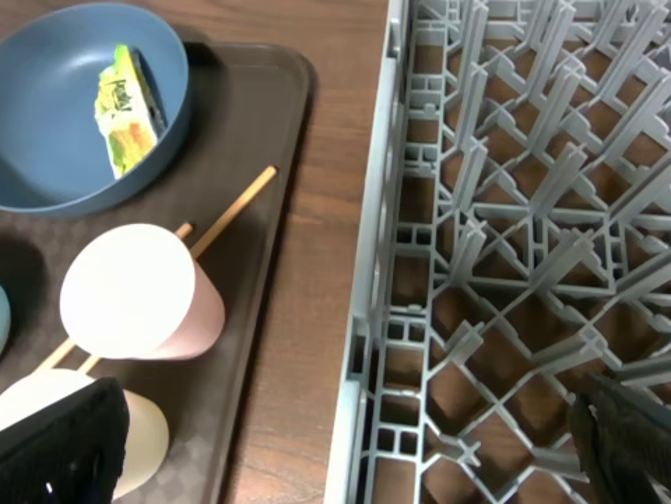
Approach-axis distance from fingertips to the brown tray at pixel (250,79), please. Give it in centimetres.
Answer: 35.8
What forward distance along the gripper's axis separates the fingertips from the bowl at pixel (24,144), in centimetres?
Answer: 32.1
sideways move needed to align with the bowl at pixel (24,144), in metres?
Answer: 0.278 left
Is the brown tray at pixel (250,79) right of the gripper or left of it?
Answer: left
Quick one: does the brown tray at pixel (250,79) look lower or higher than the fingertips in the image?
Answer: higher
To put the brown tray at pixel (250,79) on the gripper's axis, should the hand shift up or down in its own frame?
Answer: up
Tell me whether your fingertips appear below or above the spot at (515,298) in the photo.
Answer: below
